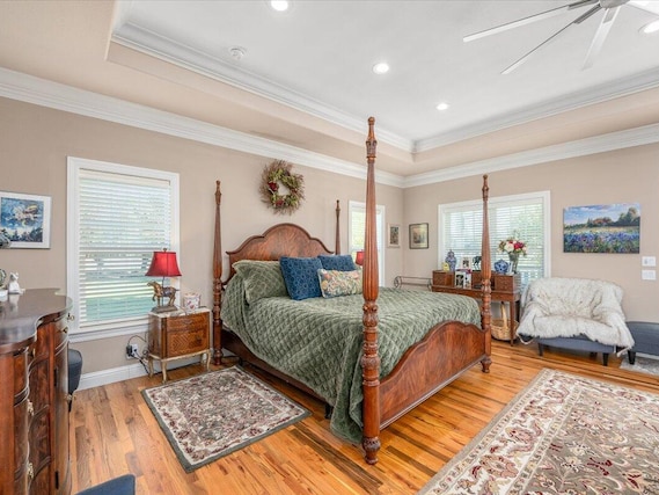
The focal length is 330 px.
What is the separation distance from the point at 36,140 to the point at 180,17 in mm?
1693

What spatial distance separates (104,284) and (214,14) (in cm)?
264

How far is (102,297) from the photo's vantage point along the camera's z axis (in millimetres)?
3338

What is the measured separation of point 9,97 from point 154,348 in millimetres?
2485

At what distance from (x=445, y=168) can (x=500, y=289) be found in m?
2.24

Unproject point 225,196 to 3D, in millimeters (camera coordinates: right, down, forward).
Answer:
(-1260, -622, 4085)

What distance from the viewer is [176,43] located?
9.25 ft

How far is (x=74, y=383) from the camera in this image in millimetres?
2507

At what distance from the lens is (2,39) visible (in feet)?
7.84

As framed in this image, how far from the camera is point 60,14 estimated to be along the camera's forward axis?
2.11m

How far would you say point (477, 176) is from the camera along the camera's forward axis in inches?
209

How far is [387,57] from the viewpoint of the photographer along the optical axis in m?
2.94

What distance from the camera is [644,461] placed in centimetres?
202

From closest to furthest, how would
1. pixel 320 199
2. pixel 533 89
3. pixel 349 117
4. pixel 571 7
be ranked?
pixel 571 7 < pixel 533 89 < pixel 349 117 < pixel 320 199

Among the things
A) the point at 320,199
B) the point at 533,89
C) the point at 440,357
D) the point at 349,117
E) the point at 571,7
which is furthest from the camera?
the point at 320,199

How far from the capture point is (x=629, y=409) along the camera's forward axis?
2.64 metres

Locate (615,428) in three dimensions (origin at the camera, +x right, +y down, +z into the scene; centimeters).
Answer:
(214, 135, 238)

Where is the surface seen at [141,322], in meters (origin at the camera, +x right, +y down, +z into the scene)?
(-1.94, 0.78, 3.53)

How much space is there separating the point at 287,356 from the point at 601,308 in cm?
375

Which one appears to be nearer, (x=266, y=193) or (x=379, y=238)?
(x=266, y=193)

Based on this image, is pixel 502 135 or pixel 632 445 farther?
pixel 502 135

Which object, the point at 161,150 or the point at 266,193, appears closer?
the point at 161,150

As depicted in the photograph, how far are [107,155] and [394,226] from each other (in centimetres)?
451
